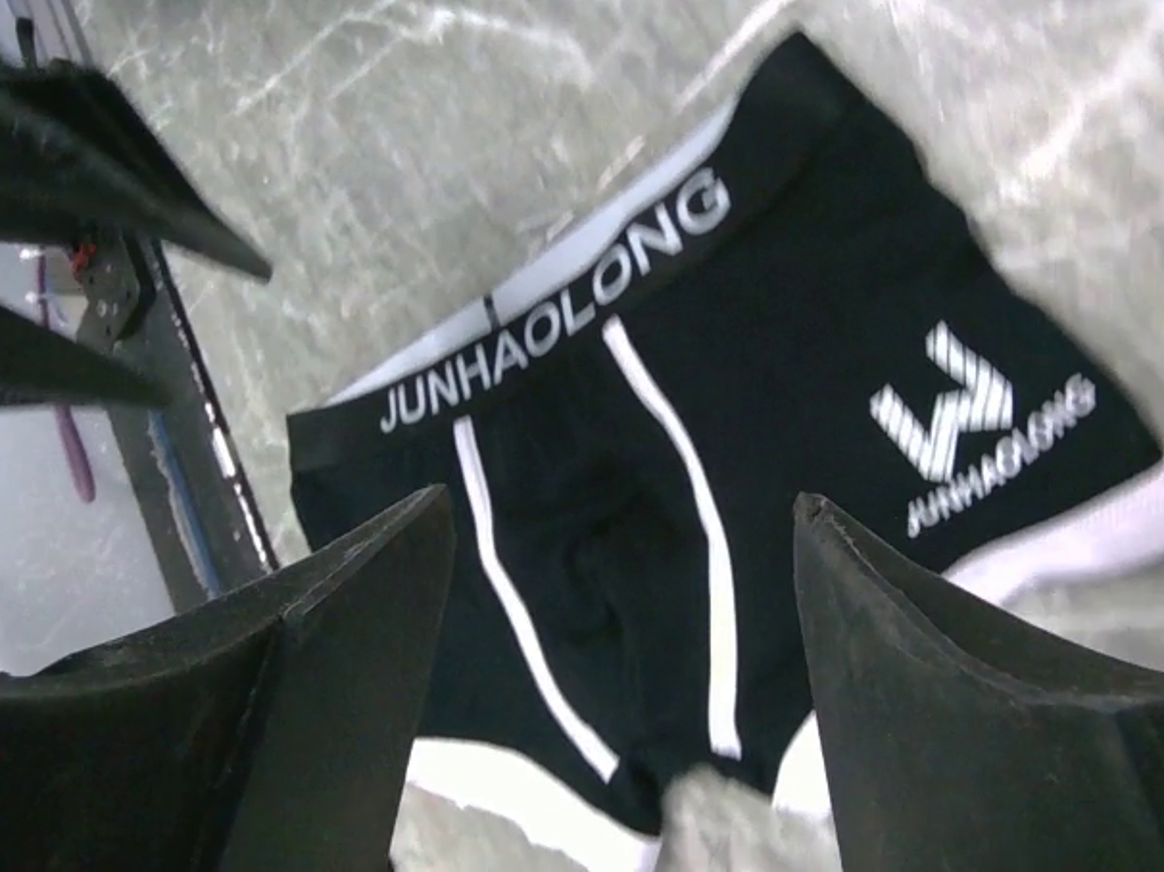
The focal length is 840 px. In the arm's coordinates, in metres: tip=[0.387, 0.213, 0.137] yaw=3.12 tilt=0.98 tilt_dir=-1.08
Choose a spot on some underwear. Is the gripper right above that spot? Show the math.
Underwear: at (767, 342)
Where the gripper would land: (866, 451)
Offset right in the image ≈ -0.033 m
Offset up in the image ≈ 0.031 m
Image right, in the arm's axes = (cos(yaw), sin(yaw)) = (cos(3.12), sin(3.12)) = (-1.000, 0.022)
Image up, in the arm's axes = (-sin(yaw), cos(yaw)) = (-0.022, -1.000)
Move = offset right * image right + offset up * image up = -0.033 * (-1.000, 0.022) + 0.031 * (-0.022, -1.000) = (0.032, -0.032) m
Goal = tip + move = (0.387, 0.213) + (0.032, -0.032) = (0.419, 0.181) m
Distance to move = sqrt(0.032^2 + (-0.032)^2) = 0.045 m
Lined up (within 0.02 m)? 0.045 >= 0.02, so no
